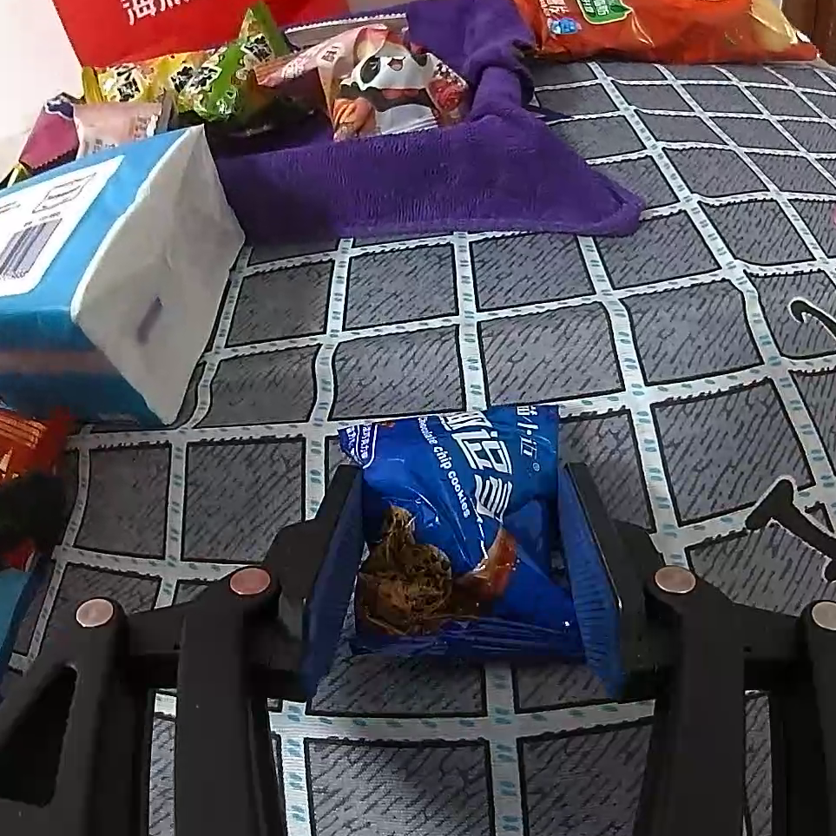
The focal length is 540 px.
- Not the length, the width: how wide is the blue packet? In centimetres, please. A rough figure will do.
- The blue packet: about 4 cm.
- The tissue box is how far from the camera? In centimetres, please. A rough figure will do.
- That's 11 cm.
